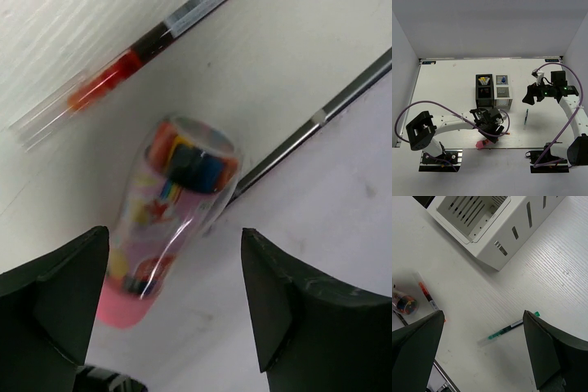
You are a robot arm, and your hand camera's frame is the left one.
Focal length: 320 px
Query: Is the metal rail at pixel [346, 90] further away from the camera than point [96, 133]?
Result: yep
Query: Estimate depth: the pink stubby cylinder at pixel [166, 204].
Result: 139 mm
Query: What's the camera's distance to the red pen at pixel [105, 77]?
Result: 139 mm
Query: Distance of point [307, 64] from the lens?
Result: 167 mm
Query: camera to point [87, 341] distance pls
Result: 119 mm
